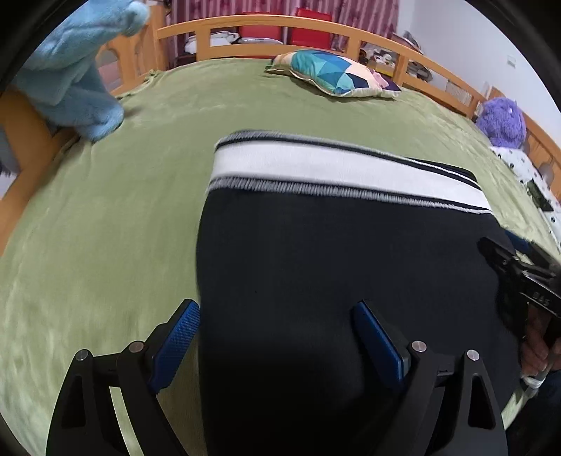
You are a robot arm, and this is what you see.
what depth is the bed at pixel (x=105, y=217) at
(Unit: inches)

7.0 inches

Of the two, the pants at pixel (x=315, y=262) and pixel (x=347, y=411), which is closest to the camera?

pixel (x=347, y=411)

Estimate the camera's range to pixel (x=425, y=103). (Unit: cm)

65.6 centimetres

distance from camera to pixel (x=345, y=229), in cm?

13.1 centimetres

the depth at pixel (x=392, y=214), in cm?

13.9 centimetres

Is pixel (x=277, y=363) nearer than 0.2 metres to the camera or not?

yep

